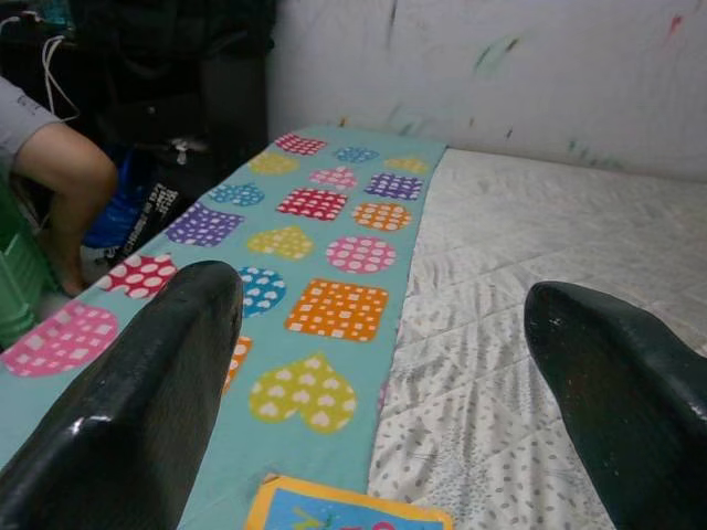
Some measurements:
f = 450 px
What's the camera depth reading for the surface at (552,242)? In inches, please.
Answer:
35.4
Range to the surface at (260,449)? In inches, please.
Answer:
18.3
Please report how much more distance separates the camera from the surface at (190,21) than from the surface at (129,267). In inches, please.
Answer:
11.8
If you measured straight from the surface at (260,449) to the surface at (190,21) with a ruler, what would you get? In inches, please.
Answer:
38.6
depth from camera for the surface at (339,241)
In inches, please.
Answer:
33.5
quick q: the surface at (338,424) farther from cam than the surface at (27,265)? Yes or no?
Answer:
No
